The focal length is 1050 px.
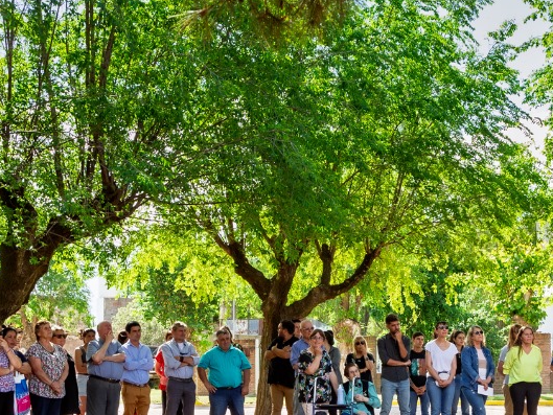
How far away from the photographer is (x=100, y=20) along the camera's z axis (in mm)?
13968

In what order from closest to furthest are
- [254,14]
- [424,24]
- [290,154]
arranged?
1. [254,14]
2. [290,154]
3. [424,24]

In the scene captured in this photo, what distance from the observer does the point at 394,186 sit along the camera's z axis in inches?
717

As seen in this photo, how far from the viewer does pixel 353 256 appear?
770 inches

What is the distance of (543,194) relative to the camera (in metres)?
18.9

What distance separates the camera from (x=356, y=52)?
52.8 feet

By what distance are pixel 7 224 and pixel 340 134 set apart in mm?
4974

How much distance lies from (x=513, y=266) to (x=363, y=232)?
240 inches

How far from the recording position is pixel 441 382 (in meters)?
16.1

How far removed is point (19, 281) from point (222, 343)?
3.31 meters

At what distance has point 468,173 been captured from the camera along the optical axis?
687 inches

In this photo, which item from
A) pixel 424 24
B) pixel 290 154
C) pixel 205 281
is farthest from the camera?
pixel 205 281

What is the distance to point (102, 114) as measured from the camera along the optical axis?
523 inches

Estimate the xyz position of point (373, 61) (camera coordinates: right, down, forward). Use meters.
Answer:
(1.51, -2.26, 16.21)

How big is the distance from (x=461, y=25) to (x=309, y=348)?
22.9 feet

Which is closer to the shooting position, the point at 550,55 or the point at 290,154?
the point at 290,154

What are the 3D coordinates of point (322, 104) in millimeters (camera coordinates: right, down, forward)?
(679, -1523, 15449)

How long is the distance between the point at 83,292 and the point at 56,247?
2304 inches

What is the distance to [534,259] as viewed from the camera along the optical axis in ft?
69.8

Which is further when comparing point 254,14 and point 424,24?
point 424,24

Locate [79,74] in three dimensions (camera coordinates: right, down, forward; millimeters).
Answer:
(-2612, -1768, 14078)

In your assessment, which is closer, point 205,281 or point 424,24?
point 424,24

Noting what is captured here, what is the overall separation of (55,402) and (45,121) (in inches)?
150
